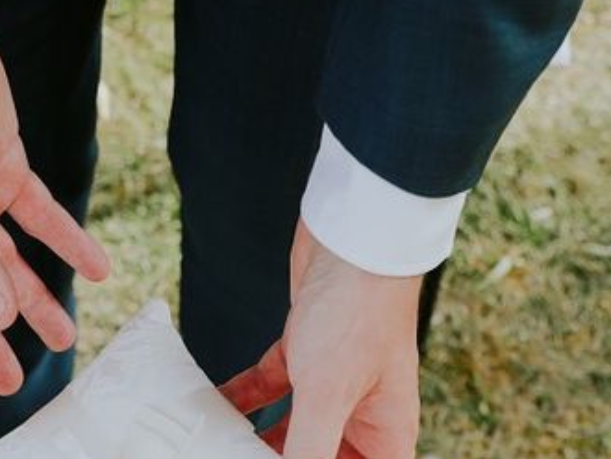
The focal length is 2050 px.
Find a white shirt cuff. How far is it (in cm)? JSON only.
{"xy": [376, 217], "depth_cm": 101.2}
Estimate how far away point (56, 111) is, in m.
1.38
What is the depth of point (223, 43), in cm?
121.9
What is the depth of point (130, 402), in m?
1.11
